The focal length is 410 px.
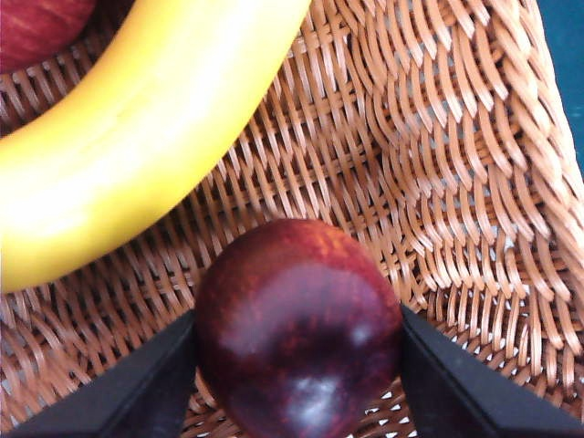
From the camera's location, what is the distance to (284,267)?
0.320 feet

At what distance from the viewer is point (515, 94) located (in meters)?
0.11

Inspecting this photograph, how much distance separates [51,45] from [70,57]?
34mm

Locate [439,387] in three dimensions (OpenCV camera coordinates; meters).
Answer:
(0.029, 0.035, 0.086)

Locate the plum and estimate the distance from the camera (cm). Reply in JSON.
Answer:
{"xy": [298, 329], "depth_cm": 9.3}

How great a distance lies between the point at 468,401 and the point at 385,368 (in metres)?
0.03

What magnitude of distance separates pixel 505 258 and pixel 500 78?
0.05 meters

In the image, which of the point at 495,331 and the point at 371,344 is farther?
the point at 495,331

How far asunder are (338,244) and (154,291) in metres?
0.08

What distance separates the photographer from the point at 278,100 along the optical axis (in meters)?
0.15

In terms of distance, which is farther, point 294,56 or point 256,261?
point 294,56

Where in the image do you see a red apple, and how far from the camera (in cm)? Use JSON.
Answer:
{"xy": [36, 27], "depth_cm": 10.4}

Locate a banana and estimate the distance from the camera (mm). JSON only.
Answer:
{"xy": [119, 137], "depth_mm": 106}

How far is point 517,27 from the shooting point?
0.11 meters

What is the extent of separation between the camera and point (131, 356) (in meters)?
0.09

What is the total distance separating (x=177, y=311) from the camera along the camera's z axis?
0.15 metres

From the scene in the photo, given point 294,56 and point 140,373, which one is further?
point 294,56

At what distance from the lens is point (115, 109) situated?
0.11 m

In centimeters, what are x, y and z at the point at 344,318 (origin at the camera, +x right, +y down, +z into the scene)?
(1.0, 2.2, 9.4)

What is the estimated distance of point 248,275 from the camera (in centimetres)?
9.8
